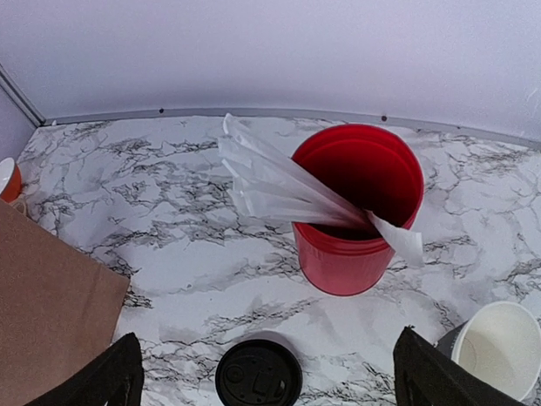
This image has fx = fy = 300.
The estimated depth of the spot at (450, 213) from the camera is 34.0 centimeters.
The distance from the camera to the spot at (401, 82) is 39.3 centimeters.
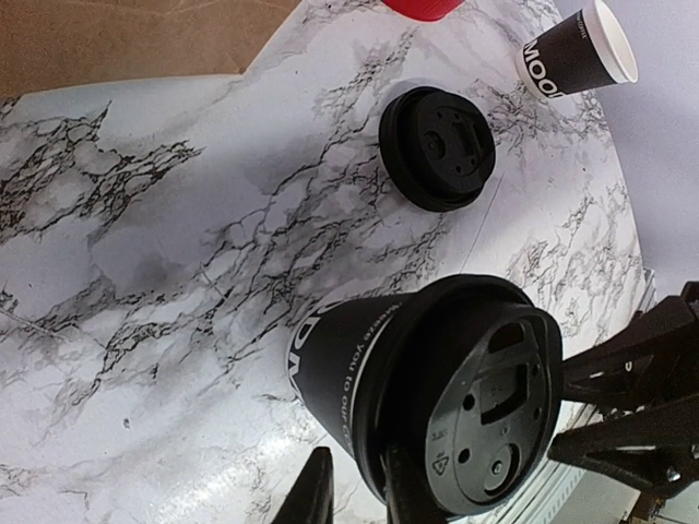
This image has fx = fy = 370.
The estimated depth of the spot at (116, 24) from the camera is 9.8 centimeters.
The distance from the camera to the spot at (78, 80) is 12.3 centimeters.
